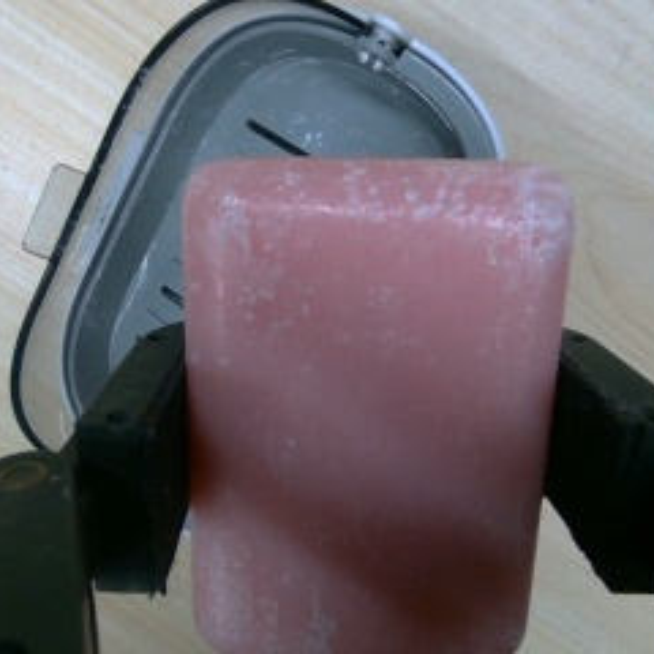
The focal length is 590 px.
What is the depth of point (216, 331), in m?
0.077
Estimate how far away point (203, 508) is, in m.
0.085
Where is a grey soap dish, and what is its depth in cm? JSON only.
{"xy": [273, 77], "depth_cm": 14.5}
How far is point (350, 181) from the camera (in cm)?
7.2
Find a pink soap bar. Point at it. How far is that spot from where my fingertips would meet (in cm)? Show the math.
Where the fingertips would meet: pixel (356, 361), depth ≈ 11.2 cm
Pink soap bar: pixel (377, 268), depth ≈ 7.3 cm
Forward = object depth − fingertip depth = 7.3 − 11.2 = -3.9 cm
Right of the fingertips ≈ -0.1 cm
Down from the fingertips ≈ -1.4 cm
Distance = √(forward² + right² + down²) = √((-3.9)² + (-0.1)² + (-1.4)²) = 4.1 cm
